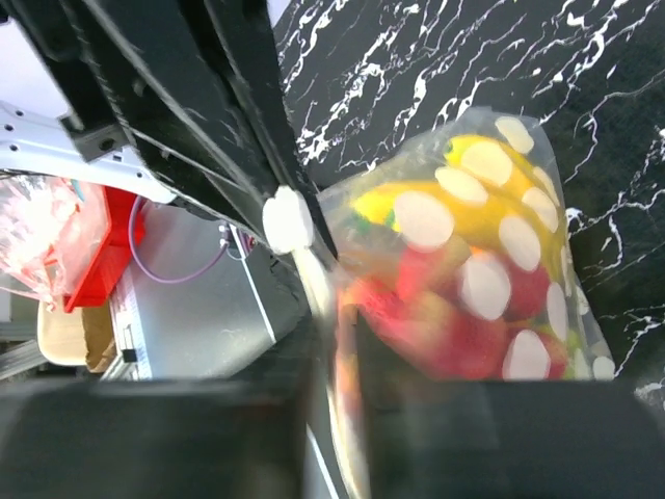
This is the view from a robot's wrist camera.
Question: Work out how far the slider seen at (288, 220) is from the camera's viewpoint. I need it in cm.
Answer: 12.4 centimetres

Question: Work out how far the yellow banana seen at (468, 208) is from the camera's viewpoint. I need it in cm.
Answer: 20.6 centimetres

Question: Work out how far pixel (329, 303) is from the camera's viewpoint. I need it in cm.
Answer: 13.4 centimetres

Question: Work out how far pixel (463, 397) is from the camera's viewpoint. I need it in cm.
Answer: 3.3 centimetres

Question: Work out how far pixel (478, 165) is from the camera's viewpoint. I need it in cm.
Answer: 23.3 centimetres

